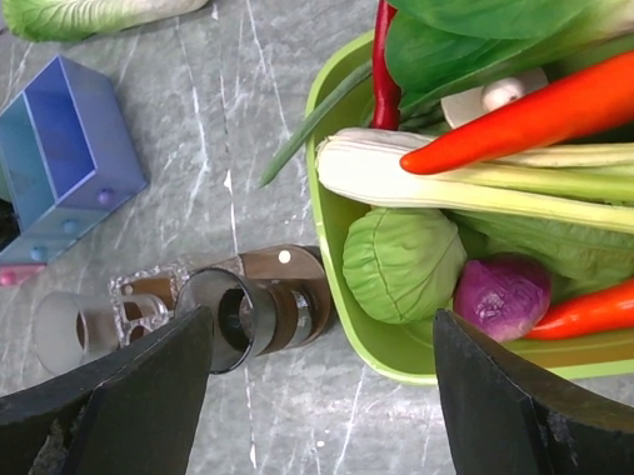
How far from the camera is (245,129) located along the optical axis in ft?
1.789

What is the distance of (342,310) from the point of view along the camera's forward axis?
39.0 cm

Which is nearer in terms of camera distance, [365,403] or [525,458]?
[525,458]

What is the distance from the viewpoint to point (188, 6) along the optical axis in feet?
1.843

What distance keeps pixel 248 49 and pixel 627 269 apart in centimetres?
42.8

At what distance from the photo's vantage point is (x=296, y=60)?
1.693 ft

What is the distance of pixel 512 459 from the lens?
0.076m

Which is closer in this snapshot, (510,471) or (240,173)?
(510,471)

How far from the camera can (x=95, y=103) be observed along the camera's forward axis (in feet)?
1.953

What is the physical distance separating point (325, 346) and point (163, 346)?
39.0 centimetres

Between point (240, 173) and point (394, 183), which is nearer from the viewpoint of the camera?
point (394, 183)

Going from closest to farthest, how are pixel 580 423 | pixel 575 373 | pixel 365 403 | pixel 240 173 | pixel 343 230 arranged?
1. pixel 580 423
2. pixel 575 373
3. pixel 343 230
4. pixel 365 403
5. pixel 240 173

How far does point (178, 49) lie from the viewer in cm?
59.9

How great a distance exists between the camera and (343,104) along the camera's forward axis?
413mm

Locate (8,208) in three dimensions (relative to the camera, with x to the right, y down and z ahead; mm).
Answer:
(-387, -37, 631)

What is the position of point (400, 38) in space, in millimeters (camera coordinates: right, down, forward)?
(55, -130, 323)

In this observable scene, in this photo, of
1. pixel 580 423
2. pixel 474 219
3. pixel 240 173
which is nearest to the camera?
pixel 580 423

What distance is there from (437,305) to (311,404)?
0.637ft

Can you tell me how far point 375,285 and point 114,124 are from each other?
41.8 centimetres

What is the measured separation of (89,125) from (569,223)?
1.670 ft

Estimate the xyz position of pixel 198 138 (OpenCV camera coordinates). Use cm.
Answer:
(-13.7, -11.4, 57.8)

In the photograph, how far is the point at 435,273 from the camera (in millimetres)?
355

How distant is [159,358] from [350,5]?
0.464 m
